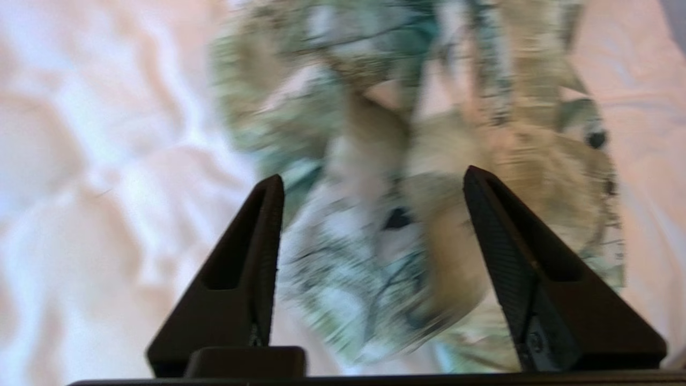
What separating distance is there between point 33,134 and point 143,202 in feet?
0.229

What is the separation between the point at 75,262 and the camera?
0.192m

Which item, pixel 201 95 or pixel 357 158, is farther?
pixel 201 95

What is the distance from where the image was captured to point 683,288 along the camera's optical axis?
322mm

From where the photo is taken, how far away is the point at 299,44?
22.7 centimetres

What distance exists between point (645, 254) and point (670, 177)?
0.297ft

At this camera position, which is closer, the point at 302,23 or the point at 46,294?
the point at 46,294

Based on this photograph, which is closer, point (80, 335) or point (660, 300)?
point (80, 335)

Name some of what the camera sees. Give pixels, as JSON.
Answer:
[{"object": "shirt", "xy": [374, 257]}]

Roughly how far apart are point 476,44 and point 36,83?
0.809 feet

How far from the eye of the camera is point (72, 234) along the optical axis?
0.637 feet

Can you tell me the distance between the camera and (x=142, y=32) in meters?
0.223

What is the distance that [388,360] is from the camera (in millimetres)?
229

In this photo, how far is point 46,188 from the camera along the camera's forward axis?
0.637 ft

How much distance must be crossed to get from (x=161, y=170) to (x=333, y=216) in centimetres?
11.7

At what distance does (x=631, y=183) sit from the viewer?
319 millimetres

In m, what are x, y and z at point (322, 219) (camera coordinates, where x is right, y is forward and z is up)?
(-0.011, 0.182, -0.012)

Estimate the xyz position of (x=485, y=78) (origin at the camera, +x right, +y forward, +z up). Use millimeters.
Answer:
(72, 176, 61)
